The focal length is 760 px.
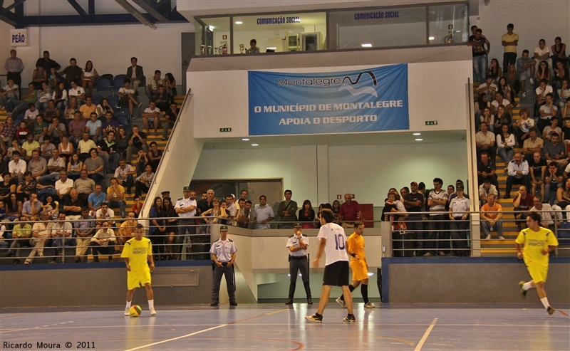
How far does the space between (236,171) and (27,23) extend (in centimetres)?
1041

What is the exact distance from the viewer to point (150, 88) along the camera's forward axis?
25297 mm

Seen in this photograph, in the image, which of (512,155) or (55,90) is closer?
(512,155)

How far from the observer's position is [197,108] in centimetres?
2416

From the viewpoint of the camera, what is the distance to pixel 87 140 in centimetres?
2316

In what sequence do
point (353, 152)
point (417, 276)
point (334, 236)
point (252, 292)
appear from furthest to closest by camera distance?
point (353, 152)
point (252, 292)
point (417, 276)
point (334, 236)

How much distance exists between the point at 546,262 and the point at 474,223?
16.5ft

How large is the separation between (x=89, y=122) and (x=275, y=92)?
19.5 feet

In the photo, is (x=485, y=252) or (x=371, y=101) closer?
(x=485, y=252)

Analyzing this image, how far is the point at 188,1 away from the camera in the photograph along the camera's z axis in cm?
2423

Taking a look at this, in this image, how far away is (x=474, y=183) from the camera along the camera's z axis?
19.6 m

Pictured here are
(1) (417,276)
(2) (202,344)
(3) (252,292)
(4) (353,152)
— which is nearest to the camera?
(2) (202,344)

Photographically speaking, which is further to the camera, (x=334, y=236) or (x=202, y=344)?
(x=334, y=236)

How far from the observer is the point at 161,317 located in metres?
14.2

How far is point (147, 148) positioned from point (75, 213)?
336 centimetres

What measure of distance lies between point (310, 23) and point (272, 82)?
7.38 feet

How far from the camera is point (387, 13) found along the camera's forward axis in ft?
76.8

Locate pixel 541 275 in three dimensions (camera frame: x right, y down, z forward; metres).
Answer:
(4.67, 1.83, 13.80)

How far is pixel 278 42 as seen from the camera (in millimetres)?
24109

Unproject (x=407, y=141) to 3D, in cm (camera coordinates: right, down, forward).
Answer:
(407, -114, 2528)

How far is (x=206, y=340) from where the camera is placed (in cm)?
977

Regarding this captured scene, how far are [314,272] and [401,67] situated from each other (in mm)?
6784

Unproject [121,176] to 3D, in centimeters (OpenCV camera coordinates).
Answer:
(-476, 2, 2209)
